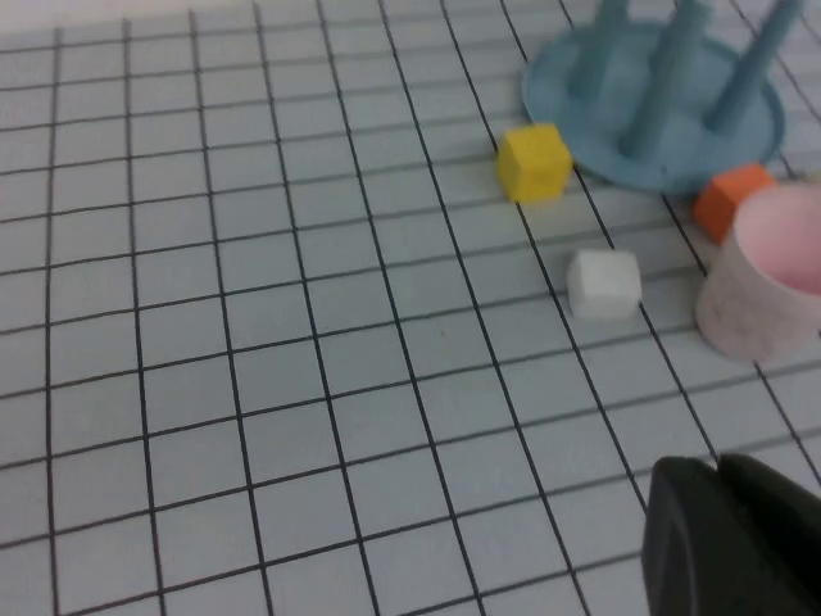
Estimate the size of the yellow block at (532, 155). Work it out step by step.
Physical size: about 4.7 cm
Edges: (527, 126), (540, 199)
Size in the image = sqrt((540 - 527)^2 + (199 - 126)^2) = 74 px
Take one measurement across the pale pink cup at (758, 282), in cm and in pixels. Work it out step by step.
Physical size: about 9.6 cm
Edges: (758, 193), (758, 359)
Size in the image = 359 - 193 = 166 px
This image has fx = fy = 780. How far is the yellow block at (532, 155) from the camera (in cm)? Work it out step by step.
Distance from the camera = focal length * physical size / size in the image = 780 * 4.7 / 74 = 49.5 cm
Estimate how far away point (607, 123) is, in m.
0.556
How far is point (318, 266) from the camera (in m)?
0.496
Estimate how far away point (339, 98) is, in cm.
58.7
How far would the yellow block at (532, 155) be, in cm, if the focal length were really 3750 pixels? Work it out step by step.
Distance from the camera = focal length * physical size / size in the image = 3750 * 4.7 / 74 = 238.2 cm
